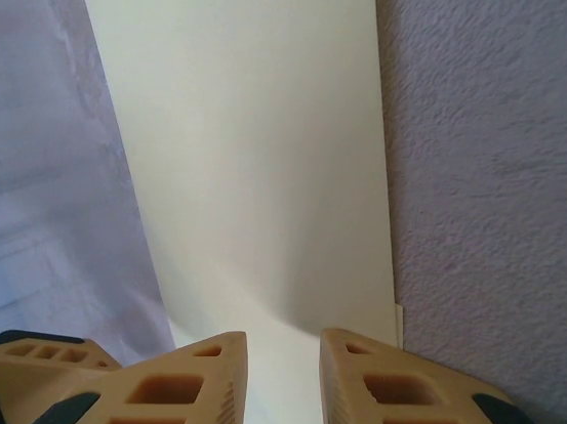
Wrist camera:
nearer of pixel [284, 324] and pixel [98, 194]: Pixel [284, 324].
pixel [188, 407] depth value: 61 mm.
depth of pixel [564, 161]: 48 mm.
measured distance pixel [98, 194] to pixel [254, 389]: 104 mm.
sensor-to-pixel [254, 389] distance: 129 mm.
depth to pixel [134, 32]: 107 mm.
Distance (pixel [134, 32], pixel [188, 407]): 94 mm.
pixel [299, 282] depth estimate: 93 mm.
